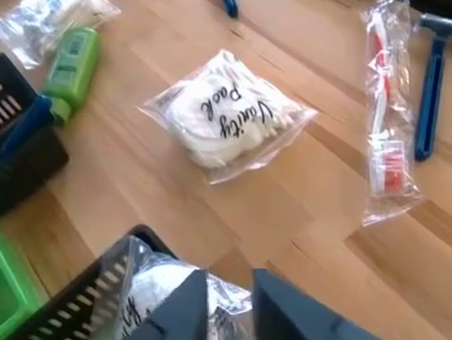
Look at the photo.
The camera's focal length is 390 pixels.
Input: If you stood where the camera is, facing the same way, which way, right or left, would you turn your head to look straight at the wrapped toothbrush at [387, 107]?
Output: right
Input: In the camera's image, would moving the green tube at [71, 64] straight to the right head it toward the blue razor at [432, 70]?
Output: yes
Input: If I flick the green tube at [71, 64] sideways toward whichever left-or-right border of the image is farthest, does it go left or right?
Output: right
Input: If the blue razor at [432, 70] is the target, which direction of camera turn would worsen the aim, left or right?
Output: left
